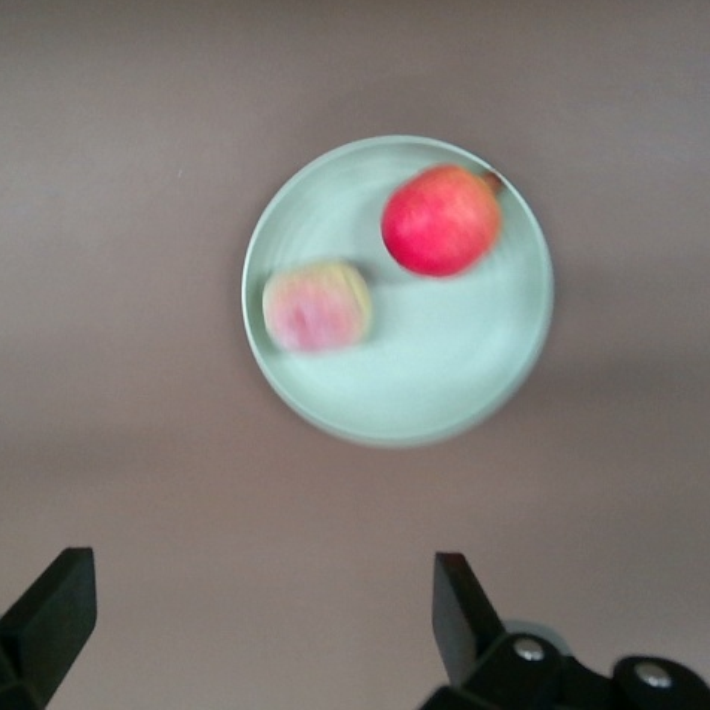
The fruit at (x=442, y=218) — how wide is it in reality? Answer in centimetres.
around 8.1 centimetres

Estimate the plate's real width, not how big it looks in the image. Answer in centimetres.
around 23.0 centimetres

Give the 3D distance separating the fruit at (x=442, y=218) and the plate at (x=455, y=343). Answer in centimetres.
around 11.0 centimetres

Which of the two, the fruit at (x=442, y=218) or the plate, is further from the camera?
the plate

